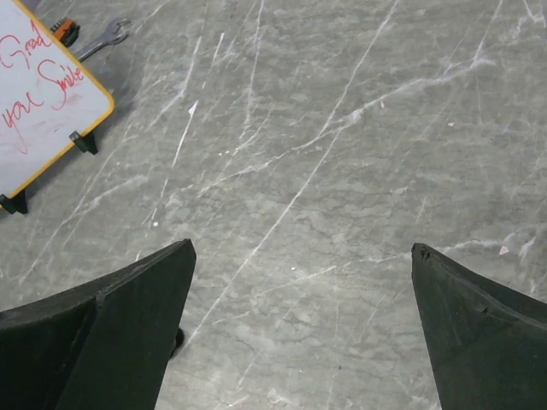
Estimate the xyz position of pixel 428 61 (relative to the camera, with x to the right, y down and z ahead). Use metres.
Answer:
(0.169, -0.157, 0.386)

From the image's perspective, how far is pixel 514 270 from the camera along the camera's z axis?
0.973 ft

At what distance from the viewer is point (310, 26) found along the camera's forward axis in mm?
472

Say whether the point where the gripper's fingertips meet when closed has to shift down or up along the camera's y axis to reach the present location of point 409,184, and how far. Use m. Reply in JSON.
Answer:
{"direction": "up", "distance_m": 0.038}

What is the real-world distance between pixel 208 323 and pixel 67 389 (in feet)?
1.149

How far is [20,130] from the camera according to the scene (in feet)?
1.863

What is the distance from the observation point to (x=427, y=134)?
1.195 feet

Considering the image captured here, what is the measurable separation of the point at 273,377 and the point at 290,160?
231 millimetres

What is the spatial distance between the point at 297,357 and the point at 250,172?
0.212 metres

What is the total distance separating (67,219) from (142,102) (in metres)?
0.202

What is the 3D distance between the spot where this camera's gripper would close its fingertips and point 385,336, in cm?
22.7

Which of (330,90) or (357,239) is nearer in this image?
(357,239)

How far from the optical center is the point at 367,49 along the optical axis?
0.424 metres

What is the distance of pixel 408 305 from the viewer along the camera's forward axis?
1.076 feet

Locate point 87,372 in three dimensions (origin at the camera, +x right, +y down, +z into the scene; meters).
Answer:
(-0.040, 0.036, 0.085)

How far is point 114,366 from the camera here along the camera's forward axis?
9.5cm

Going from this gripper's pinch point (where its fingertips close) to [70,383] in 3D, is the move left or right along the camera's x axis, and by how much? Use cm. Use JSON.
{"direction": "left", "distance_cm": 5.2}

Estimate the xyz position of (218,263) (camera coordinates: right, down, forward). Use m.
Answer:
(-0.061, 0.066, 0.432)

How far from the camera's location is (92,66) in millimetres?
655

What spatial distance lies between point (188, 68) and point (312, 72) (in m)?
0.199

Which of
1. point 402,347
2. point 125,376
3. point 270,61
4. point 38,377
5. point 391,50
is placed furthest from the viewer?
point 270,61

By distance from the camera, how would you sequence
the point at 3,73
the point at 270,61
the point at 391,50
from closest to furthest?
the point at 391,50 < the point at 270,61 < the point at 3,73

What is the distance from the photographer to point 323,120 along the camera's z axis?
424 millimetres

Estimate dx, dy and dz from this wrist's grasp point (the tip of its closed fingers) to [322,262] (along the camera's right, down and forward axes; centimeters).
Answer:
(4.0, 4.1, 22.7)

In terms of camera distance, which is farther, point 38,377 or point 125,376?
point 125,376

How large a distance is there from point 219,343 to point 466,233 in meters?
0.275

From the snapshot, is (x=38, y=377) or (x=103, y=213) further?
(x=103, y=213)
